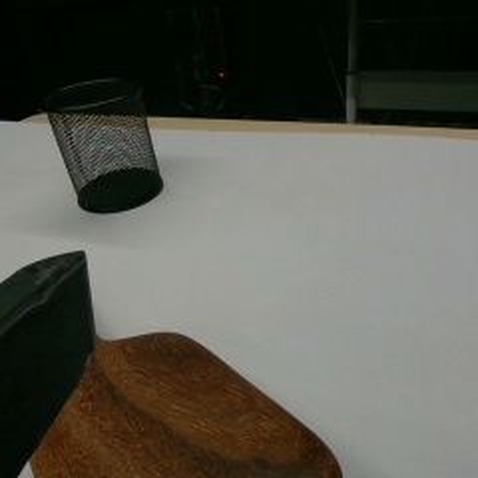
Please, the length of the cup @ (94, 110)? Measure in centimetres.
12.5 centimetres or so.

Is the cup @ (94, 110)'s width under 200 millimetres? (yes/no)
yes

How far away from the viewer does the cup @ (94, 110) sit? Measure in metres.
About 0.340 metres.

